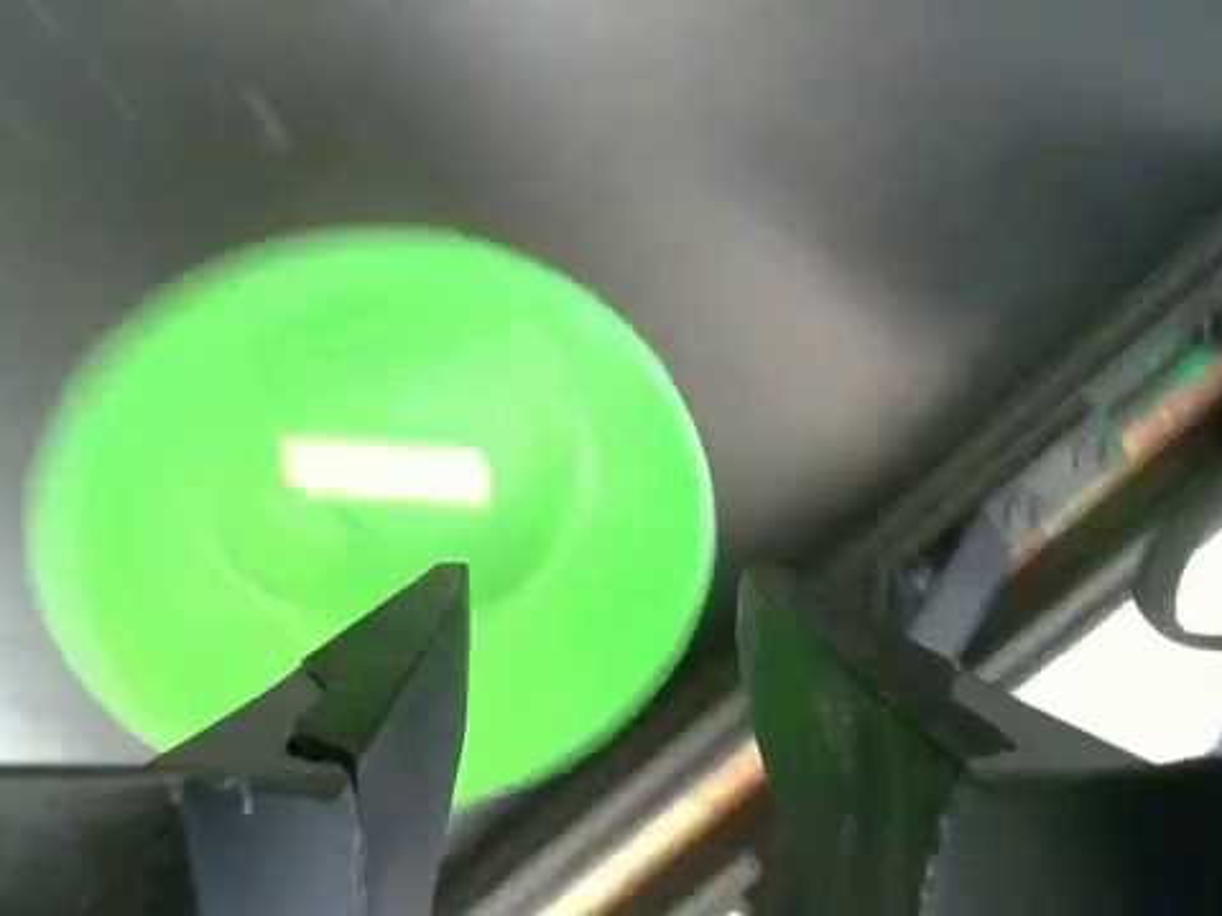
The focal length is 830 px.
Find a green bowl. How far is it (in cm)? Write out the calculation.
Location: (371, 409)
Opposite edges: (45, 444), (710, 563)
Span in pixels = √((710 − 45)² + (563 − 444)²) = 676 px
True span ≈ 16.0 cm
Distance from the camera = focal length × true span ÷ span in pixels = 830 × 16.0 ÷ 676 = 19.6 cm
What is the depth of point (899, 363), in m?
0.211
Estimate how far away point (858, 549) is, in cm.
22.2
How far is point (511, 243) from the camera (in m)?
0.184
